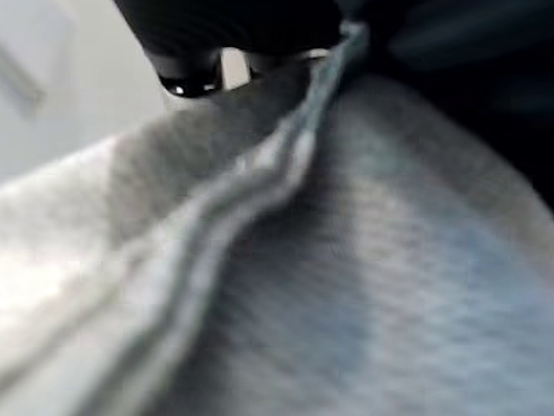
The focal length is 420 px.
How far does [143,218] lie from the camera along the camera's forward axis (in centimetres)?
7.6

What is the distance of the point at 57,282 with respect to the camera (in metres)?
0.071

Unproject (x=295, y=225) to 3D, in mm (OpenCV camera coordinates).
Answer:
(3, 3, 64)

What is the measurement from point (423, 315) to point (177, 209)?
44 millimetres

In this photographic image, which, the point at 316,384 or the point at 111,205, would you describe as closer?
the point at 316,384

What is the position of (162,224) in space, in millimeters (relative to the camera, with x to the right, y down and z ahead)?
(-18, 3, 70)

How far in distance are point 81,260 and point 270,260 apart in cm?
3.2

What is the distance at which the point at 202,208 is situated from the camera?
65mm

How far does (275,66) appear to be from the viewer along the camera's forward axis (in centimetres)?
9.3

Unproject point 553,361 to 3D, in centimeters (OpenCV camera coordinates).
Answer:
(3.3, 1.8, 4.5)

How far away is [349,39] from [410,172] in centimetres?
2.6

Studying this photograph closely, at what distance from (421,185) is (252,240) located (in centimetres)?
2.6

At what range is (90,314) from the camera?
0.060m

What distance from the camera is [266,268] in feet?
0.201

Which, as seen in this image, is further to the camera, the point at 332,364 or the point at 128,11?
the point at 128,11

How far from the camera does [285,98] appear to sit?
0.286ft

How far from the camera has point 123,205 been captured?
0.255 feet

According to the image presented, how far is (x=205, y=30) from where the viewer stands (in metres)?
0.085

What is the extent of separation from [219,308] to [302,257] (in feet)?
0.045
